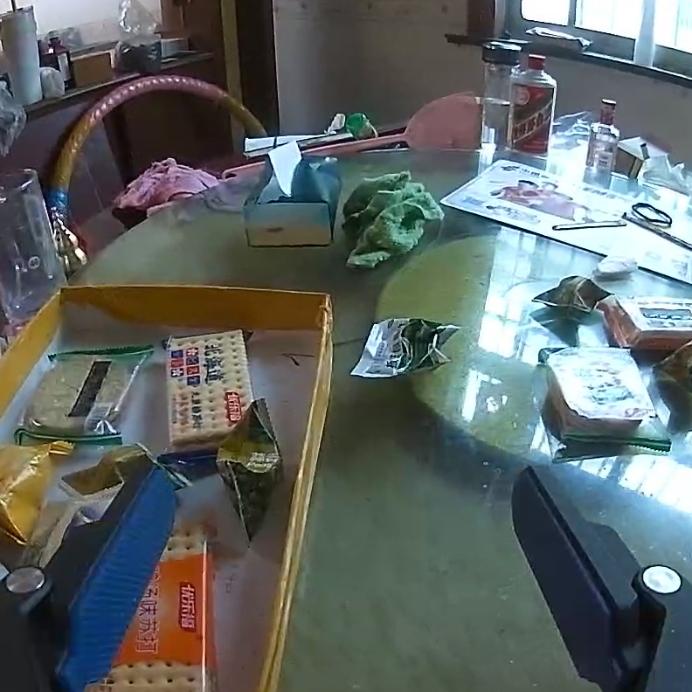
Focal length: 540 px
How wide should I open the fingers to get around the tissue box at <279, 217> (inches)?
3.5 inches
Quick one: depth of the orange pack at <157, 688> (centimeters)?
17.8 centimeters
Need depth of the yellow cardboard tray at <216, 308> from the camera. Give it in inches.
15.6 inches
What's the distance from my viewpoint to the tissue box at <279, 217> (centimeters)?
50.9 centimeters
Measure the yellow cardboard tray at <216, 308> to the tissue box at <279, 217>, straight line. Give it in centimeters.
14.9 centimeters
